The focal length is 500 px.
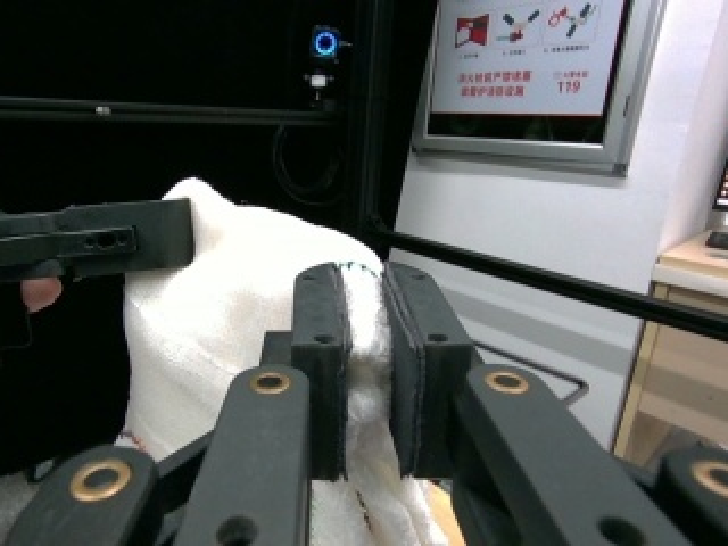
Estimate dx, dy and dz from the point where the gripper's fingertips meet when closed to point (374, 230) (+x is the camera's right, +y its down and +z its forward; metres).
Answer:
(0.028, -0.130, 1.323)

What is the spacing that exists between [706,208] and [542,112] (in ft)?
1.76

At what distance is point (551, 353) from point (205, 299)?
55.33 inches

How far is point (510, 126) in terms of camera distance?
139.0 cm

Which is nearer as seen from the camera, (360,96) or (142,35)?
(142,35)

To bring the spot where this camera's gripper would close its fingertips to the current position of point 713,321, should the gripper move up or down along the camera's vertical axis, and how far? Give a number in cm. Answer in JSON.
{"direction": "down", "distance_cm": 7.5}

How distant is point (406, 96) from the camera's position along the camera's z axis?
1463 mm

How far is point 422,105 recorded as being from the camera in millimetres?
1548

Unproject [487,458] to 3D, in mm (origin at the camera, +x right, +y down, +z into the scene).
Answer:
(15, 23, 64)

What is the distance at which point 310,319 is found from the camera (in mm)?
83

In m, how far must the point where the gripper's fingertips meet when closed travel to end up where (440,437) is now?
0.04

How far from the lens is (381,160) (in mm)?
1443

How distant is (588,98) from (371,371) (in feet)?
4.42

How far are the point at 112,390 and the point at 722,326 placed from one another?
1427 millimetres

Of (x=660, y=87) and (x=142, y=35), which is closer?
(x=142, y=35)

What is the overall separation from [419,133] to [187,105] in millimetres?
760

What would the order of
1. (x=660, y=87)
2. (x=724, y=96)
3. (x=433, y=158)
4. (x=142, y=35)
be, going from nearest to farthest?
(x=142, y=35) → (x=660, y=87) → (x=724, y=96) → (x=433, y=158)

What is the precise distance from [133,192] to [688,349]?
1371 millimetres

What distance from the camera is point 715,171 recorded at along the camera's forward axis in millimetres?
1398

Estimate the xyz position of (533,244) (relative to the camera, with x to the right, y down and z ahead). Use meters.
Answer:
(0.459, -0.078, 1.399)

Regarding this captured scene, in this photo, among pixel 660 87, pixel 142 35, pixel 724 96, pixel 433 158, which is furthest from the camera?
pixel 433 158

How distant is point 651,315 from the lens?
3.168 ft

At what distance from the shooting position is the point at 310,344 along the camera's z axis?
76 millimetres

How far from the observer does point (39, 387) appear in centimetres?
119.6

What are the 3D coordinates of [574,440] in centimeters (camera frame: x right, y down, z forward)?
(2.5, 2.0, 6.0)

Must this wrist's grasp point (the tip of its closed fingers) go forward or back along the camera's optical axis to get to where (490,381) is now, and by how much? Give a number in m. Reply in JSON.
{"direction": "back", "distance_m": 0.040}
